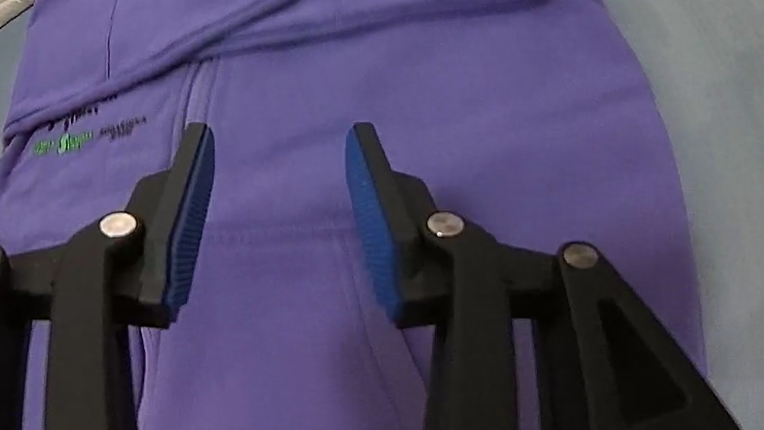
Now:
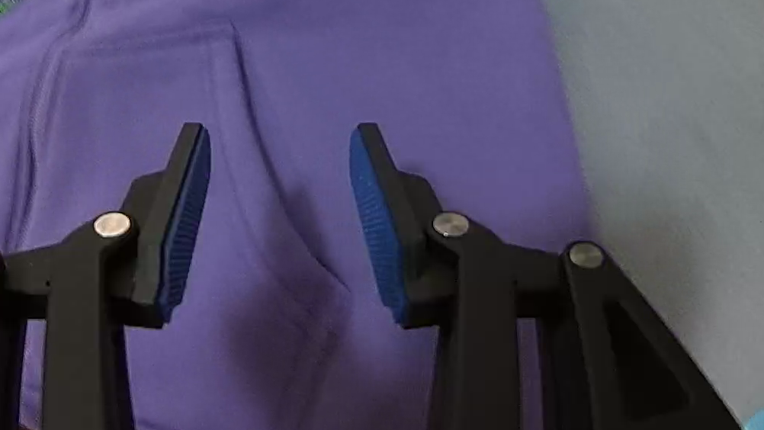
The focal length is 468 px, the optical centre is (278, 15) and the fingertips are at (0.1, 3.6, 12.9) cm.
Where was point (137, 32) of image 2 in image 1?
[255, 221]
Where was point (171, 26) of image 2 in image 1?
[295, 218]
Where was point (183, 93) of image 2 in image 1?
[319, 296]
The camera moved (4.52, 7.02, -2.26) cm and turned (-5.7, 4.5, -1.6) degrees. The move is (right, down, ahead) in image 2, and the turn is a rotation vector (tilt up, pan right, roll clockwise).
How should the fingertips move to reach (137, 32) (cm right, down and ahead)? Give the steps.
Match in image 1: (255, 221)
Lens distortion: too large to triangulate
Estimated depth ≈ 25.2 cm
Right of the camera ≈ -7.9 cm
Down from the camera ≈ 0.9 cm
Offset = (right, down, depth) - fingertips = (-7.9, 0.9, 25.2) - (0.1, 3.6, 12.9) = (-8.0, -2.7, 12.3) cm
Between the fingers? no
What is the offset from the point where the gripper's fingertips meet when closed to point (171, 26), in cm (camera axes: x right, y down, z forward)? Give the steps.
Match in image 1: (295, 218)
Lens distortion: too large to triangulate
Estimated depth ≈ 24.4 cm
Right of the camera = (x - centre x) × depth / focal length = (171 - 278) × 24.4 / 468 = -5.6 cm
Down from the camera = (y - centre y) × depth / focal length = (26 - 15) × 24.4 / 468 = 0.6 cm
Offset = (right, down, depth) - fingertips = (-5.6, 0.6, 24.4) - (0.1, 3.6, 12.9) = (-5.7, -3.0, 11.5) cm
Between the fingers? no
